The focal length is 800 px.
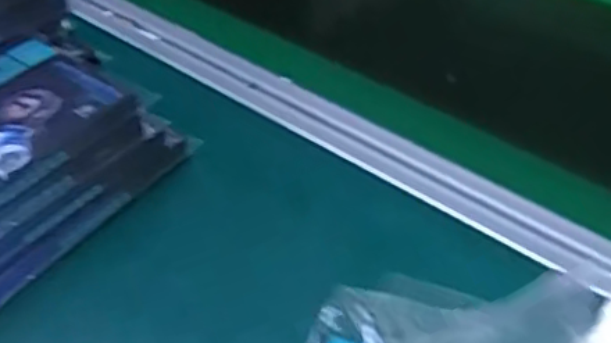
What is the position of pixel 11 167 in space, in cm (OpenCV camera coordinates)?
(-15.0, -0.2, 39.5)

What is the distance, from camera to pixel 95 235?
1.472 feet

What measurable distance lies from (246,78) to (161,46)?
87mm

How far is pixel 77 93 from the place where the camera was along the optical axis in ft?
1.429

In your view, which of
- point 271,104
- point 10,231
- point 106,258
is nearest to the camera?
point 10,231

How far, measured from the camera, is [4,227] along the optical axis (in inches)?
15.55

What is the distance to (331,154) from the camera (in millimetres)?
535

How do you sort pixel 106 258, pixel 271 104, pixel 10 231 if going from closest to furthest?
pixel 10 231 → pixel 106 258 → pixel 271 104

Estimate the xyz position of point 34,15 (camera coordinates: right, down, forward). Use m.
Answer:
(-0.168, -0.097, 0.482)

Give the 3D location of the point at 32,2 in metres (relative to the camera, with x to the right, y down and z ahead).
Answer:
(-0.169, -0.105, 0.481)

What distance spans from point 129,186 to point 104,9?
24.3 centimetres

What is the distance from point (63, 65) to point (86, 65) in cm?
1.4

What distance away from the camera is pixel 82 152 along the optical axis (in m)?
0.421

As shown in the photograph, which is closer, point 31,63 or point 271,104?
point 31,63

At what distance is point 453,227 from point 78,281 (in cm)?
22.3

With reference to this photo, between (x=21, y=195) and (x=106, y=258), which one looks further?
(x=106, y=258)

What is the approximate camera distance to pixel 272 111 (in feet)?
1.859

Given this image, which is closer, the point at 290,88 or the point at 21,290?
the point at 21,290

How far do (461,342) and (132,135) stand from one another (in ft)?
0.727

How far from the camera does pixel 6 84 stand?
45.1 cm

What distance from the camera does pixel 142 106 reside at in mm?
444

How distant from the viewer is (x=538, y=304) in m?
0.357

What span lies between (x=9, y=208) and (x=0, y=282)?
0.138 ft
